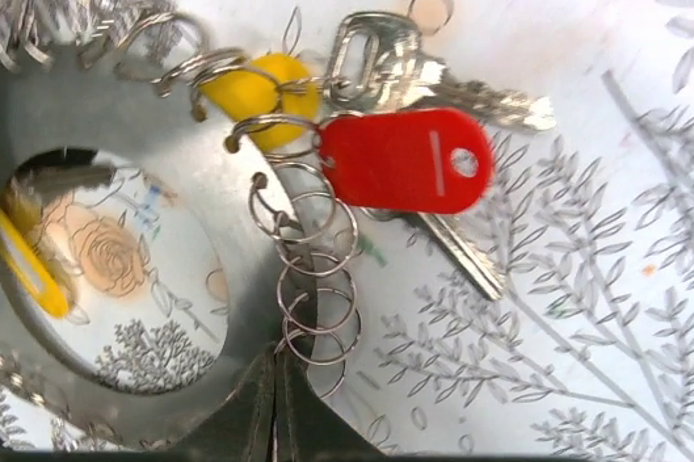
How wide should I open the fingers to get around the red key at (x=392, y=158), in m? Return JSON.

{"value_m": 0.022}

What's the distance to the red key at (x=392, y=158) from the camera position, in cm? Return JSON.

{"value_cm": 11.7}

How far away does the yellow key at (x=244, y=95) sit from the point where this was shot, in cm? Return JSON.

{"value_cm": 13.5}

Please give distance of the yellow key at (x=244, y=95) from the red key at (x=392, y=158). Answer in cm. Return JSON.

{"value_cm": 4.5}

